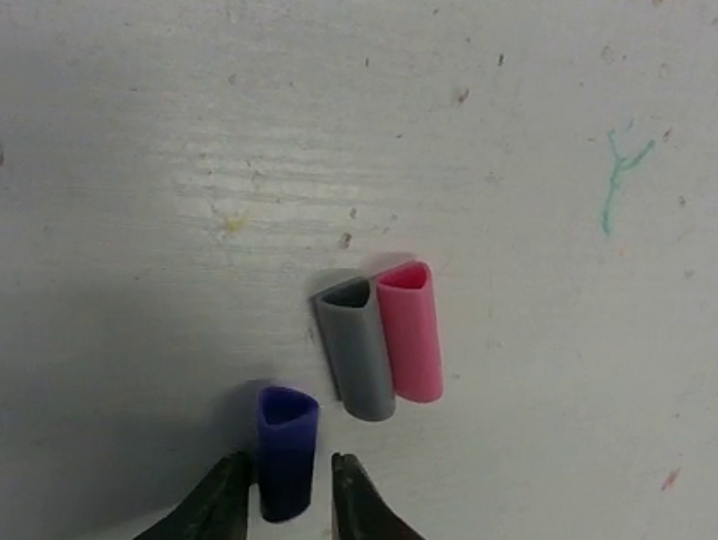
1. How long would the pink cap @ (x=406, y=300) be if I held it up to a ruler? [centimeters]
It's 3.1 centimeters long.
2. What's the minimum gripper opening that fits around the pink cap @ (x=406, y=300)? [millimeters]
It measures about 11 millimeters.
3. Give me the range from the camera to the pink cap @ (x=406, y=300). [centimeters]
13.7 centimeters or so.
